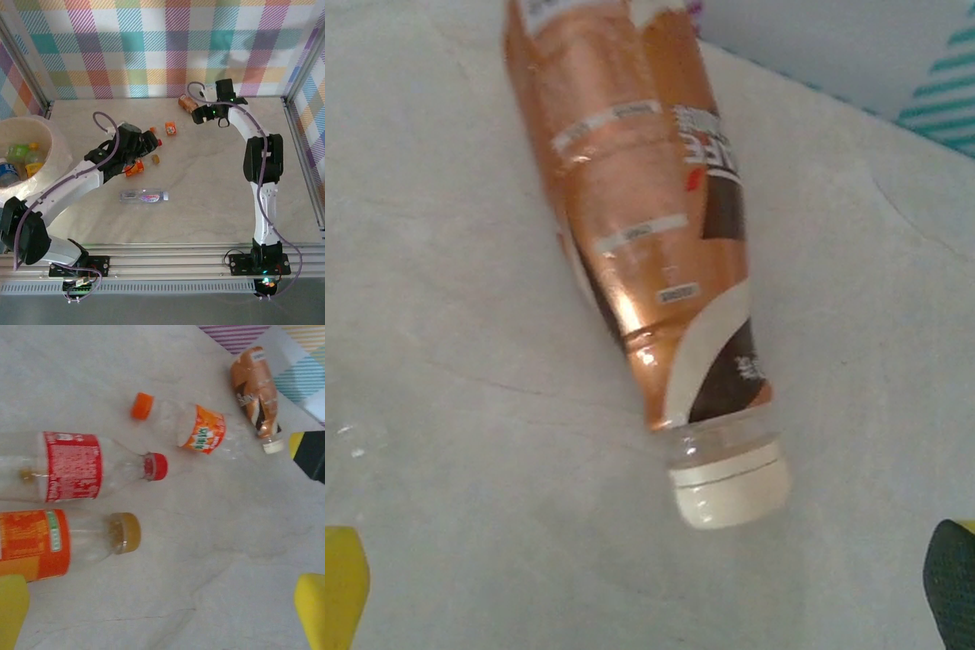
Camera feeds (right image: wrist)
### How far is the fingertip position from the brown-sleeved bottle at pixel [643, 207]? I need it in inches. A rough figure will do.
3 inches.

